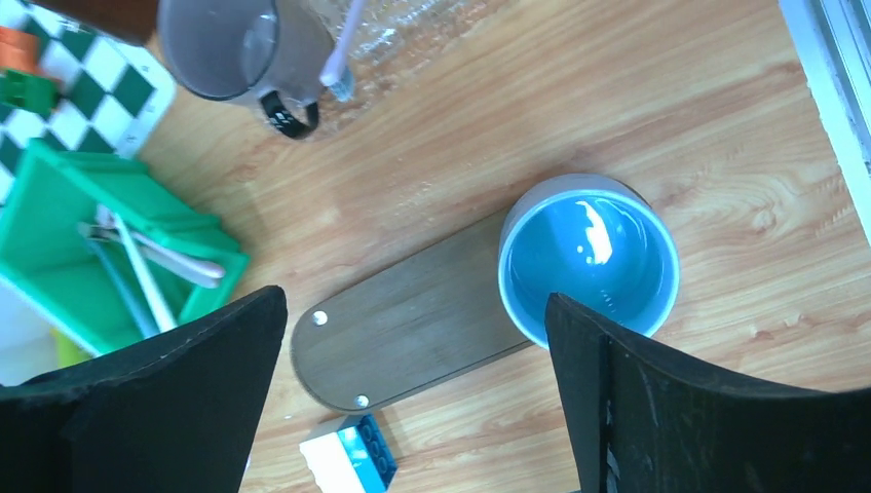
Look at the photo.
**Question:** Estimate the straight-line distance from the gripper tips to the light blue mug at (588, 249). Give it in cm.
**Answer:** 20.2 cm.

